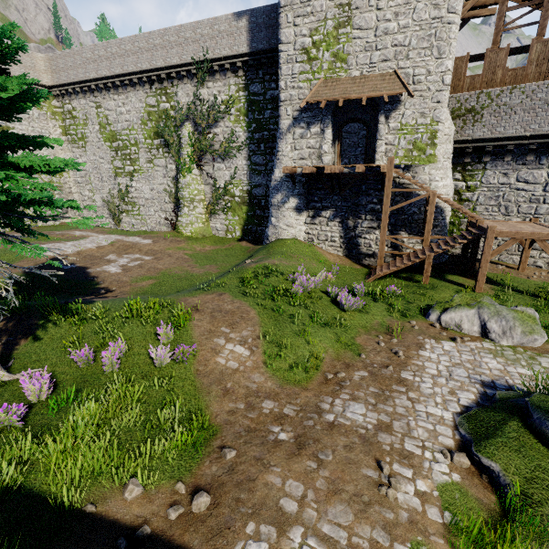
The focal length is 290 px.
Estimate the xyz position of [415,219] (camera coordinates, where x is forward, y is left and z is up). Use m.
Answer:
(17.58, -8.53, 3.33)

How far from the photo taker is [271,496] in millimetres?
5025

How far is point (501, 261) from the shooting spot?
18.1 metres

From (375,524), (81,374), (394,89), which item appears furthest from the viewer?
(394,89)

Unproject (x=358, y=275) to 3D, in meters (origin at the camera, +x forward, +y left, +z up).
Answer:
(17.54, -5.07, -0.05)

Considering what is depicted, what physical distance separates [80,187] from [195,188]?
15.1 meters

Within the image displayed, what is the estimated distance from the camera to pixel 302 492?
5.12 meters

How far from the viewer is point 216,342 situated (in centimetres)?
939

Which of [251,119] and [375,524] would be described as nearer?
[375,524]

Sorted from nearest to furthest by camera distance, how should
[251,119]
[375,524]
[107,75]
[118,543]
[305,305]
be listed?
1. [118,543]
2. [375,524]
3. [305,305]
4. [251,119]
5. [107,75]

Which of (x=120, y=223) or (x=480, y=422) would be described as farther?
(x=120, y=223)

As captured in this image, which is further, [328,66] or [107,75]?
[107,75]

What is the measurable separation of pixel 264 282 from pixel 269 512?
9.78m

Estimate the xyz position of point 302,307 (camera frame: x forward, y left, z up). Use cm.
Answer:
(1206, -118, -135)

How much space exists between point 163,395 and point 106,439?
2108 millimetres

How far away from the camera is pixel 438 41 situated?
15.1 meters

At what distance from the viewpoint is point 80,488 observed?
15.3 feet

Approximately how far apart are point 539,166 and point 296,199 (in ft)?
45.8

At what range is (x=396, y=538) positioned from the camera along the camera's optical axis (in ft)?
15.0

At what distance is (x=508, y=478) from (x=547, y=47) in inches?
821

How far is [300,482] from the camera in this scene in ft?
17.4

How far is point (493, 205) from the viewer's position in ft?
58.5

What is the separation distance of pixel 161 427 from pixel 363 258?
1572 cm
